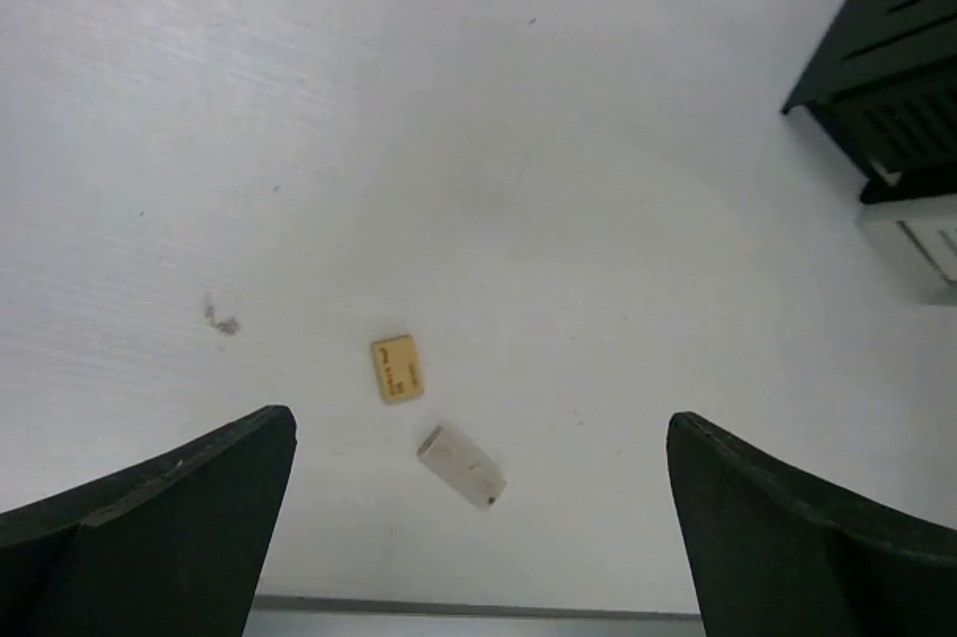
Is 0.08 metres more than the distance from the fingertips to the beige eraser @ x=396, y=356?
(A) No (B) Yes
(A) No
